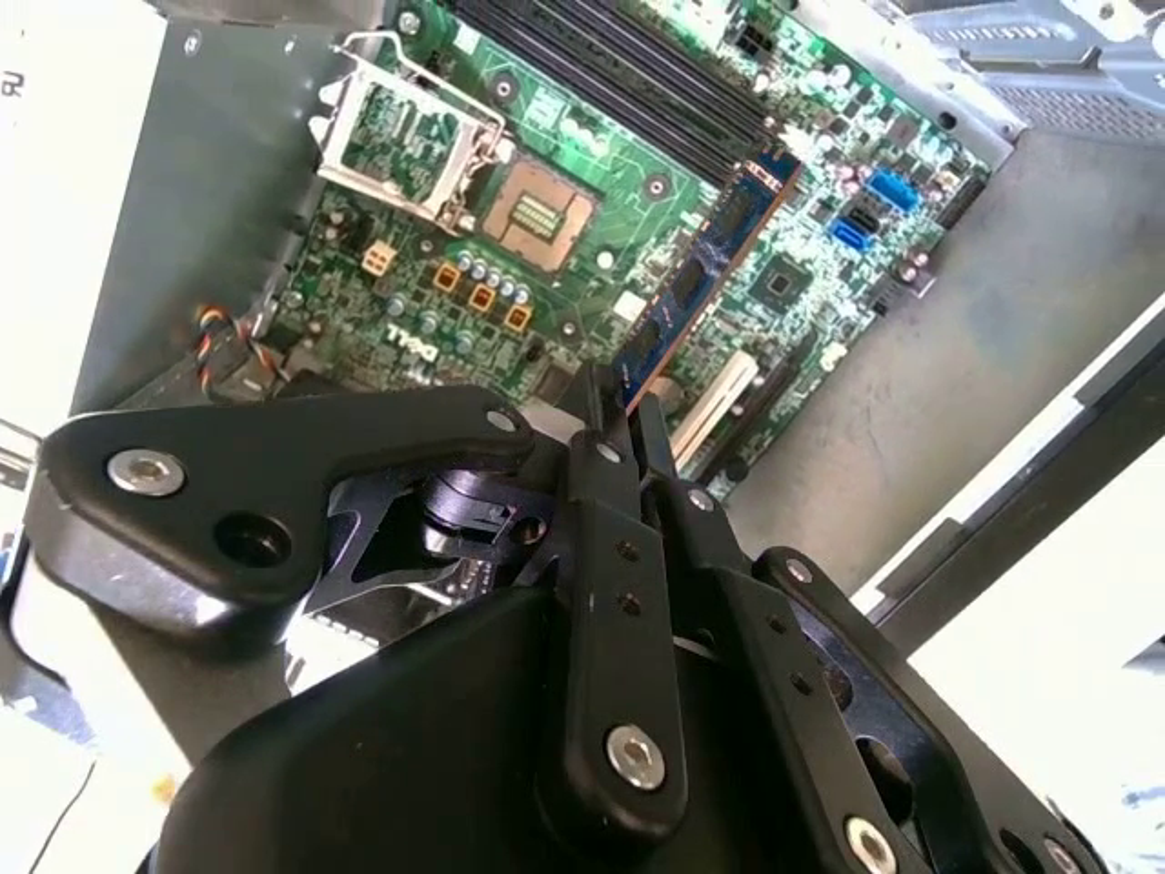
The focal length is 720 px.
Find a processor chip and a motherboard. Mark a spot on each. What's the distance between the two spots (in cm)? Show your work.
Processor chip: pixel (539, 213), depth ≈ 31.7 cm
Motherboard: pixel (528, 162), depth ≈ 30.5 cm
Gap across the image ≈ 1.9 cm
Depth gap = 31.7 − 30.5 = 1.2 cm
Total distance = √(gap across the image² + depth gap²) = √(1.9² + 1.2²) = 2.2 cm
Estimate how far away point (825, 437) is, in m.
0.331
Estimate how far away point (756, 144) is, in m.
0.296
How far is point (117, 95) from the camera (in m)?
0.169
